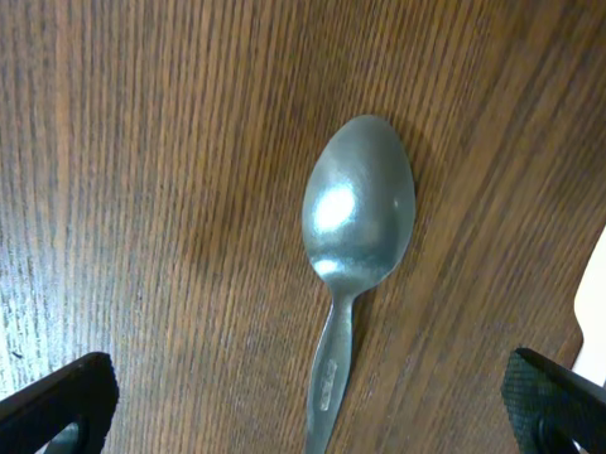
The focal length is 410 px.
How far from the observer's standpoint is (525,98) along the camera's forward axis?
0.109 meters

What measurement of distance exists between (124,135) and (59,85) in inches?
0.68

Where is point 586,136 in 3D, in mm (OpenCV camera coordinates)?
(81, -26, 115)

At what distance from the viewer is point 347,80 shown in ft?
0.334

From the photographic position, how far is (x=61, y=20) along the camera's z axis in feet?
0.298

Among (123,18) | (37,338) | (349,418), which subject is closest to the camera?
(123,18)

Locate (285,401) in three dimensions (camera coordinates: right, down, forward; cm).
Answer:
(-0.6, 5.9, 13.9)

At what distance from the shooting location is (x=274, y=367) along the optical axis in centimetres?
13.2

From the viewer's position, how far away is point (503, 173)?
0.116m

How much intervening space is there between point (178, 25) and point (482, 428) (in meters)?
0.169

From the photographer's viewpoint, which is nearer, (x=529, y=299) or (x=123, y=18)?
(x=123, y=18)

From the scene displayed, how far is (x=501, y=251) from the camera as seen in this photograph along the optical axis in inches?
4.96

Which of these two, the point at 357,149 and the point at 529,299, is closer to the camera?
the point at 357,149

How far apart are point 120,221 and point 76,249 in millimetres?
15

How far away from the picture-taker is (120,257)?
11.3 cm

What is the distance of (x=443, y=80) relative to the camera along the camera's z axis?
10.4 centimetres

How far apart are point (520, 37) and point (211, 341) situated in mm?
120

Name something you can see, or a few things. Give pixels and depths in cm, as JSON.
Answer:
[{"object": "metal spoon", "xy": [357, 227], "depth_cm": 9.9}]
